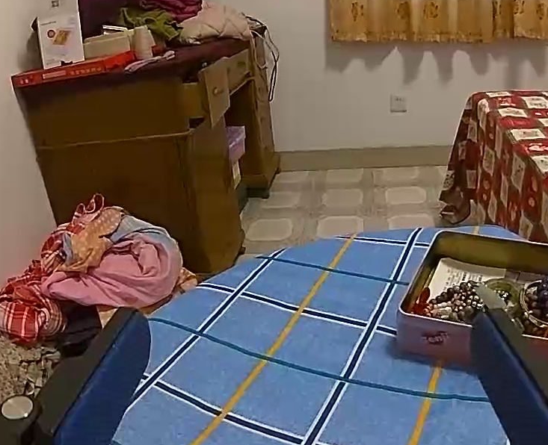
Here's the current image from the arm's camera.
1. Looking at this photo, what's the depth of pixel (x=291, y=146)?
It's roughly 2.47 m from the lens.
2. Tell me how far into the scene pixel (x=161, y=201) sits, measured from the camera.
1.39 m from the camera.
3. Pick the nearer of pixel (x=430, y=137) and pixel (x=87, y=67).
That would be pixel (x=87, y=67).
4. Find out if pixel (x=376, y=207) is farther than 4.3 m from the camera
nope
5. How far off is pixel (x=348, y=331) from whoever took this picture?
Around 0.45 m.
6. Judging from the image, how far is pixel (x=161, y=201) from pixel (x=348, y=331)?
It comes to 1.04 m.
